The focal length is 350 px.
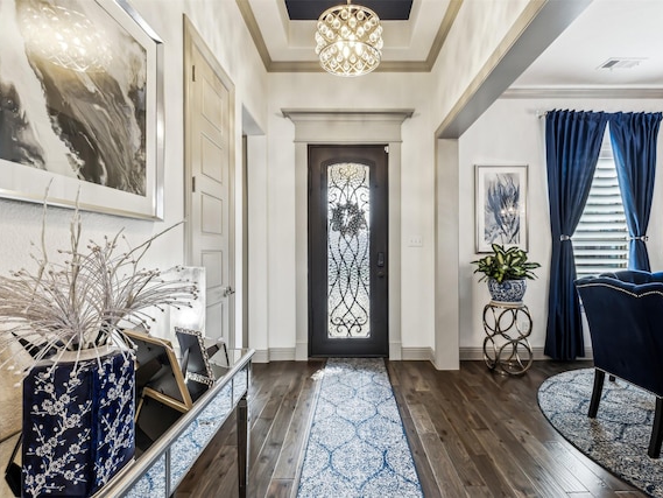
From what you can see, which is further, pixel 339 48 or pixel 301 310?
pixel 301 310

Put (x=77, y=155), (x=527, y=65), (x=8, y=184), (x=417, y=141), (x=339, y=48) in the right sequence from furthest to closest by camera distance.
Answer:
(x=417, y=141), (x=339, y=48), (x=527, y=65), (x=77, y=155), (x=8, y=184)

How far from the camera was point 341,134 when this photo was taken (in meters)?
3.83

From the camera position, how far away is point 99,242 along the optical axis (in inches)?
50.4

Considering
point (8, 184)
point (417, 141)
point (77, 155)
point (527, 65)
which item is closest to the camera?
point (8, 184)

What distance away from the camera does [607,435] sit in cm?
221

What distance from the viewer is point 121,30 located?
1.33 m

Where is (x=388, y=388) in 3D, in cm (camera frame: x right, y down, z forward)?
(51, 124, 304)

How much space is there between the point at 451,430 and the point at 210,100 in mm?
2702

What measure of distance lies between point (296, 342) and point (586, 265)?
3.45m

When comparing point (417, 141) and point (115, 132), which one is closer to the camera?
point (115, 132)

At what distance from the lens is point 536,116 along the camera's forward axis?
390cm

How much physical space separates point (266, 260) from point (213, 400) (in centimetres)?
273

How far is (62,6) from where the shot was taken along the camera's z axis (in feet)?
3.47

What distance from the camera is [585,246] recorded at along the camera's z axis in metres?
3.88

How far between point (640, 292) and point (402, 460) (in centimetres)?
171

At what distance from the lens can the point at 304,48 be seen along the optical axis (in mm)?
3595

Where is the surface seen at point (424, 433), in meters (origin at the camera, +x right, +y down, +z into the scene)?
(0.63, 1.24, 2.30)

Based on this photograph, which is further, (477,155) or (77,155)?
(477,155)

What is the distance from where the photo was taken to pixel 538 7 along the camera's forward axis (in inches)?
60.9

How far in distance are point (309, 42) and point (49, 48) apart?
3.05 m

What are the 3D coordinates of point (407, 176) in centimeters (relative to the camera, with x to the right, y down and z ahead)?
(85, -81, 383)

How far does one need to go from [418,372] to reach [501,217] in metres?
1.97
